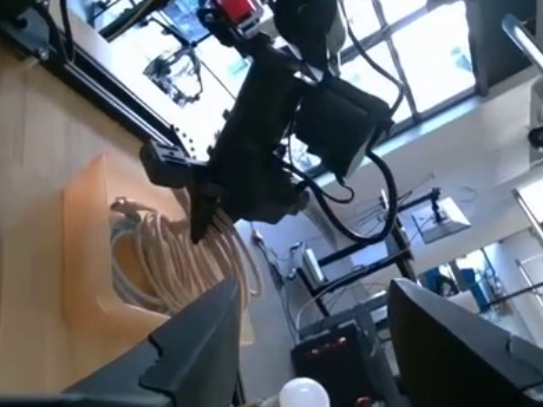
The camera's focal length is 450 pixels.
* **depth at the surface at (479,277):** 190.3 in.
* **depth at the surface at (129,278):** 19.4 in.
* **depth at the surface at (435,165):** 195.9 in.
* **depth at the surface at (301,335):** 127.9 in.
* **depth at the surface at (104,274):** 16.3 in.
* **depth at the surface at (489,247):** 202.0 in.
